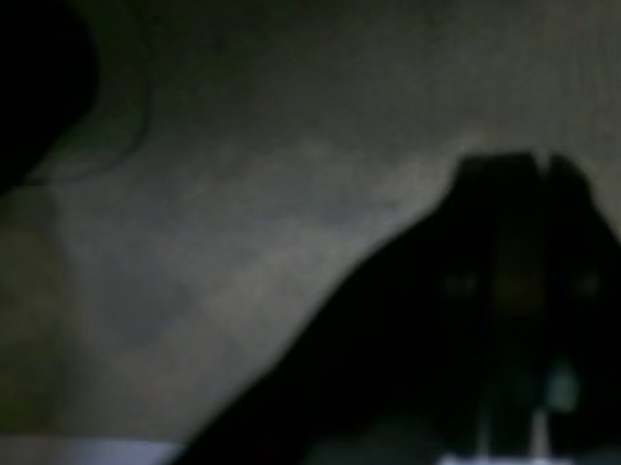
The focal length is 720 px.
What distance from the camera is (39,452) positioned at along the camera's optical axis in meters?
1.144

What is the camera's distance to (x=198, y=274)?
91.2cm

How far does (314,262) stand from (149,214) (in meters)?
0.185

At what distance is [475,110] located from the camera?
2.192 feet

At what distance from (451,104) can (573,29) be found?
13.4 cm

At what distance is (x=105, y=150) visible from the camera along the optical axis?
2.706 ft

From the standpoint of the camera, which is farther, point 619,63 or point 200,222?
point 200,222

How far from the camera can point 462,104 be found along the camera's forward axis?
26.32 inches

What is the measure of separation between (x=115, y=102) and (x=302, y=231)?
22.2 centimetres

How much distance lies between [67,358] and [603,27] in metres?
0.829

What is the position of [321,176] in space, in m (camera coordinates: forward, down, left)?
(0.768, -0.058, -0.015)

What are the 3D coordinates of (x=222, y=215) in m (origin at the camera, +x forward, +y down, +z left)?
(0.841, -0.018, 0.089)

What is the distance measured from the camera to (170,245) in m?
0.893

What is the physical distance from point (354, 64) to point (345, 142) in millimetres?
88

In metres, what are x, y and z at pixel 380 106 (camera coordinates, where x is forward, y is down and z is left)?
(0.697, -0.119, -0.069)

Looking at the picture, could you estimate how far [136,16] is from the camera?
71.0cm

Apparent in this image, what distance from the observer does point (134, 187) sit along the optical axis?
2.781ft

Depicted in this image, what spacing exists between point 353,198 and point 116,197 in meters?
0.261

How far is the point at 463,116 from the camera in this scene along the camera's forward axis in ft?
2.218
